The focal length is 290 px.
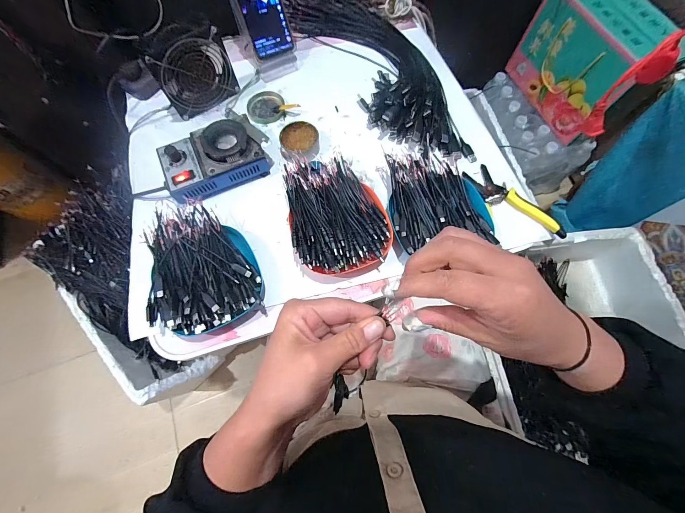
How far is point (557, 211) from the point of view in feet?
2.680

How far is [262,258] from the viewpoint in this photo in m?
0.436

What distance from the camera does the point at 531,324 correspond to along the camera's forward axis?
181 mm

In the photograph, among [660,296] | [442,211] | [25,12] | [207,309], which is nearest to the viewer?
[207,309]

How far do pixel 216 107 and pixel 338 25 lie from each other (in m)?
0.299

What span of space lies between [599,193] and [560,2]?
469 mm

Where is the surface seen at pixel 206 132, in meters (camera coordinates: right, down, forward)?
(-0.203, -0.185, 0.438)

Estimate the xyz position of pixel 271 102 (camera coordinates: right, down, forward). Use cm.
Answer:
(-12.9, -27.9, 53.1)

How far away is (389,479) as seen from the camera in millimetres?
225

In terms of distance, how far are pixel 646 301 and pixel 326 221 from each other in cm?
76.8

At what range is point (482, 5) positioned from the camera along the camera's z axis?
826 millimetres

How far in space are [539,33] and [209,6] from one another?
0.812 meters

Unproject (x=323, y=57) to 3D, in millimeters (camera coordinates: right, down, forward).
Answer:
(-38, -386, 569)

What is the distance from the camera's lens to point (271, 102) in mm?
530

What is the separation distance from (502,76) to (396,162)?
0.762 meters

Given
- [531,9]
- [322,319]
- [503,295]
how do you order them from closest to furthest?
[503,295] → [322,319] → [531,9]

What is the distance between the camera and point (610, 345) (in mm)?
225

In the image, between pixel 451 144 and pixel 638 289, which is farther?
pixel 638 289

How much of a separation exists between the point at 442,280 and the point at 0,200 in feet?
4.353

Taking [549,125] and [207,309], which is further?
[549,125]

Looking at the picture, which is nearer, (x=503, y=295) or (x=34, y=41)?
(x=503, y=295)

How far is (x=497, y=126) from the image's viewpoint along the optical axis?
850mm

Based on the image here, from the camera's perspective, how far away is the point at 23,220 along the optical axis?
1.004m
